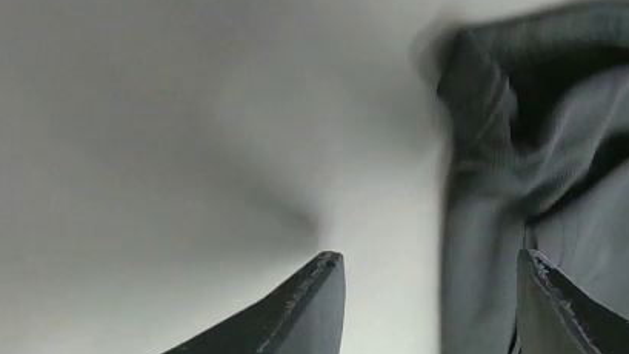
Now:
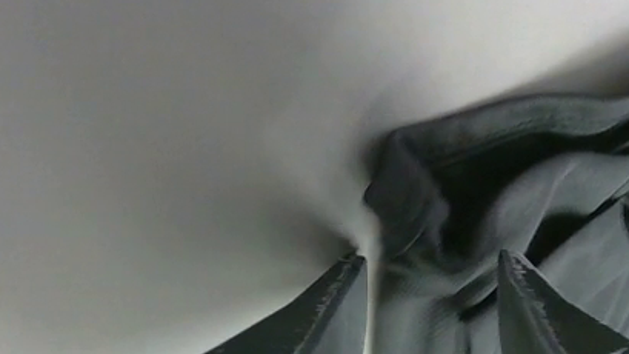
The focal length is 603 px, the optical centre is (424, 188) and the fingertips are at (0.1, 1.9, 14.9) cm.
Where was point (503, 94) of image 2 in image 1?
out of view
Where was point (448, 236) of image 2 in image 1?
[515, 136]
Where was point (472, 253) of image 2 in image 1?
[539, 153]
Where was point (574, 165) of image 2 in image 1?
out of view
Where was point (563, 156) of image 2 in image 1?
[627, 67]
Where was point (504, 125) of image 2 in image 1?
[570, 32]
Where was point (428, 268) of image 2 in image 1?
[498, 165]
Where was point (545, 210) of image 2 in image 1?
[607, 124]
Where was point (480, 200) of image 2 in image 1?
[547, 103]
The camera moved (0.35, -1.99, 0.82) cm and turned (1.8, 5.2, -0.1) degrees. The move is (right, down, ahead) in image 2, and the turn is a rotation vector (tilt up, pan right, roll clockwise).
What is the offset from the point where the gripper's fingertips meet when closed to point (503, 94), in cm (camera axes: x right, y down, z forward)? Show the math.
In image 1: out of view, so can't triangulate
Estimated depth: about 15.0 cm
Right of the camera = (x - centre x) * depth / focal length = (503 - 424) * 15.0 / 603 = 2.0 cm
Down from the camera = (y - centre y) * depth / focal length = (94 - 188) * 15.0 / 603 = -2.3 cm
Offset = (right, down, depth) - fingertips = (2.0, -2.3, 15.0) - (0.1, 1.9, 14.9) = (1.9, -4.2, 0.1) cm
Would closing now pinch that exact spot? no
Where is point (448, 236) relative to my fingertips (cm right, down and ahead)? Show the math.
In image 1: (515, 136)
Lens distortion: small
With the camera's turn undone = (515, 136) rotated by (-1.8, -5.2, 0.1) degrees = (460, 156)
Parallax in y = 156 - 236 = -80 px
Pixels from centre = 156 - 188 = -32 px
Depth = (focal length * move down - pixels from centre * move ahead) / parallax = (603 * (-1.99) - (-32) * 0.82) / (-80) = (-1199.97 - (-26.24)) / (-80) = -1173.73 / (-80) = 14.7 cm
Right of the camera = (x - centre x) * depth / focal length = (448 - 424) * 14.7 / 603 = 0.6 cm
Down from the camera = (y - centre y) * depth / focal length = (236 - 188) * 14.7 / 603 = 1.2 cm
Offset = (right, down, depth) - fingertips = (0.6, 1.2, 14.7) - (0.1, 1.9, 14.9) = (0.5, -0.7, -0.2) cm
Would closing now pinch that exact spot? yes
